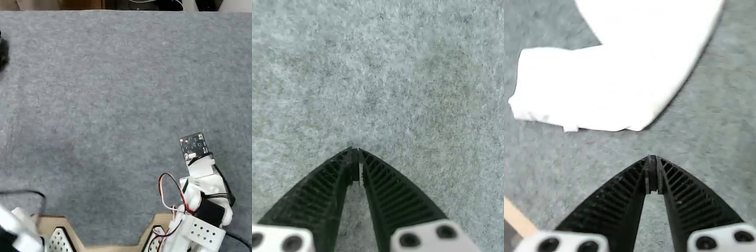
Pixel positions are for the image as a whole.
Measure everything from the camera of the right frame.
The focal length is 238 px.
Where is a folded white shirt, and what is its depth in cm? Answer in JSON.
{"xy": [620, 69], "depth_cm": 23.6}
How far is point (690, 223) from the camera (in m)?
0.08
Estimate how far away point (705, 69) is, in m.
0.23
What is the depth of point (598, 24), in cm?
24.4
